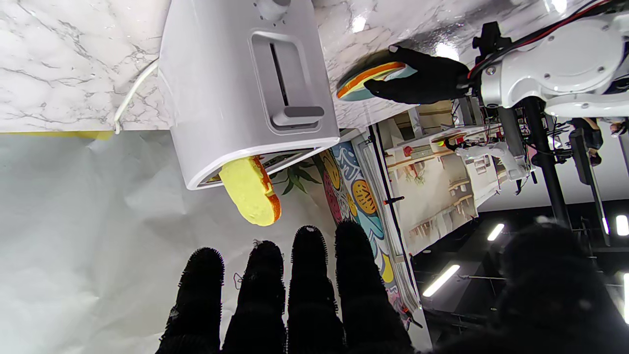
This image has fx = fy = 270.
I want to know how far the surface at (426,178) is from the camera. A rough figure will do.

approximately 2.92 m

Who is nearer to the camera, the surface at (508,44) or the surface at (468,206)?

the surface at (508,44)

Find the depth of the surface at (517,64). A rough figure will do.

approximately 0.34 m

